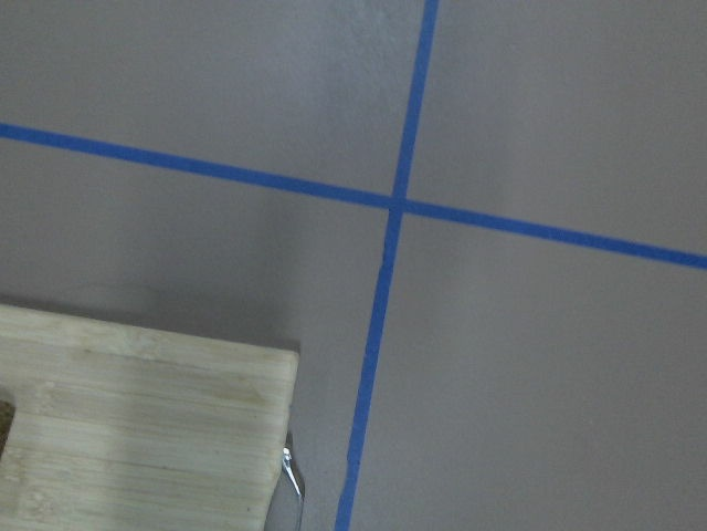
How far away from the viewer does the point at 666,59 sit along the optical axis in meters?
0.38

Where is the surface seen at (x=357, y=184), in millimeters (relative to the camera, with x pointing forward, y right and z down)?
(358, 3, -56)

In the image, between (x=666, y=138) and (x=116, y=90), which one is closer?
(x=116, y=90)

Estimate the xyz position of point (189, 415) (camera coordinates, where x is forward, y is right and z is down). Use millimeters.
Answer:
(326, -105, 97)

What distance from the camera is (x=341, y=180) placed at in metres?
0.36

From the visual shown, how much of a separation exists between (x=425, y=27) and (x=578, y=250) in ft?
0.64

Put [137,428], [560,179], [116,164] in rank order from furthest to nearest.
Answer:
[560,179]
[116,164]
[137,428]

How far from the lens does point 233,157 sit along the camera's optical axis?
352mm

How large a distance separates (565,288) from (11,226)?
38.4 centimetres

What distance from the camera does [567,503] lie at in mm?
364

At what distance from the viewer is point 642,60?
1.226ft

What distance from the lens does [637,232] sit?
372mm

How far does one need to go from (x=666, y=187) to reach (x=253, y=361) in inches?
12.61

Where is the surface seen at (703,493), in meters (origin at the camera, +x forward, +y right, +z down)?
(0.371, 0.256, 0.169)

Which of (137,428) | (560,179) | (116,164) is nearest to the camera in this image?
(137,428)

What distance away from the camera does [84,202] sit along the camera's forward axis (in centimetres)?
34.4

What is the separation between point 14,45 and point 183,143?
0.427 ft

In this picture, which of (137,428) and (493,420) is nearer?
(137,428)

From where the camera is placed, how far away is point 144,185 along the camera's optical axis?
1.138 feet

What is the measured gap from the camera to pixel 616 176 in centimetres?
37.1

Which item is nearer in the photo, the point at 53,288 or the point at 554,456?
the point at 53,288

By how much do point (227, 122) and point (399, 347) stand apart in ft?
0.65

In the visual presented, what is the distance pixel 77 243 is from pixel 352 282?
187mm
